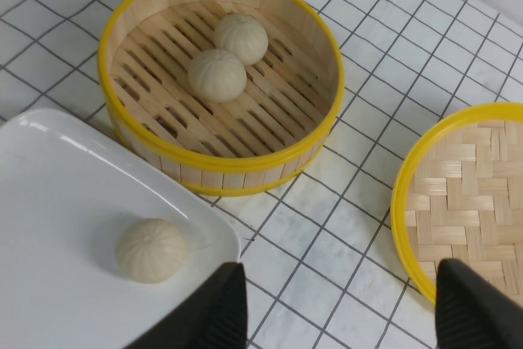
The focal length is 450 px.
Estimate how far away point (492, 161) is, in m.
0.448
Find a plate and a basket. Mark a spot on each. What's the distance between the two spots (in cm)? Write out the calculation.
Plate: pixel (76, 189), depth ≈ 39.3 cm
Basket: pixel (232, 147), depth ≈ 42.2 cm
Gap in the image plane ≈ 13.4 cm
Depth gap = 42.2 − 39.3 = 2.9 cm
Total distance = √(gap in the image plane² + depth gap²) = √(13.4² + 2.9²) = 13.7 cm
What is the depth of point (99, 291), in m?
0.364
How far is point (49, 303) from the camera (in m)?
0.353
